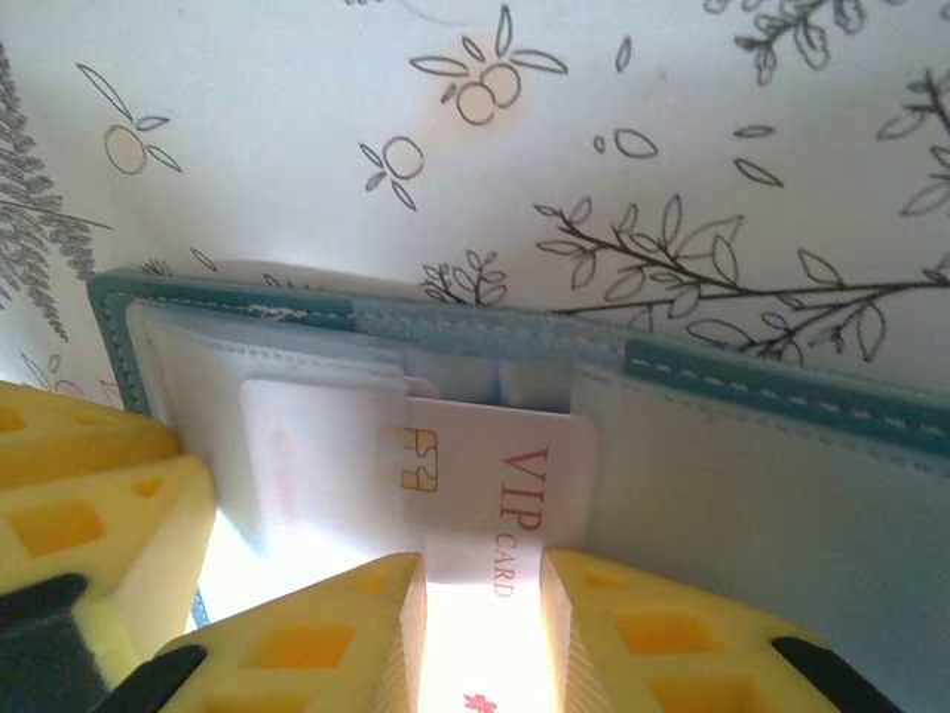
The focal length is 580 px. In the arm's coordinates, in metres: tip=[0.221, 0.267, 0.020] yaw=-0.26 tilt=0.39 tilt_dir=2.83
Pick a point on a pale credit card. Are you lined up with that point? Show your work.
Pale credit card: at (498, 492)
Where the gripper would land: (500, 550)
Error right in the picture ≈ -0.001 m
Error up in the picture ≈ 0.011 m
Picture right, in the arm's axes = (cos(yaw), sin(yaw)) = (cos(-0.26), sin(-0.26)) = (0.966, -0.257)
Picture up, in the arm's axes = (-sin(yaw), cos(yaw)) = (0.257, 0.966)
Move = error right × picture right + error up × picture up = -0.001 × (0.966, -0.257) + 0.011 × (0.257, 0.966) = (0.002, 0.011) m
New position = tip + move = (0.221, 0.267) + (0.002, 0.011) = (0.223, 0.278) m
Length of the move = √(0.002² + 0.011²) = 0.011 m
Lined up (within 0.02 m)? 0.011 < 0.02, so yes
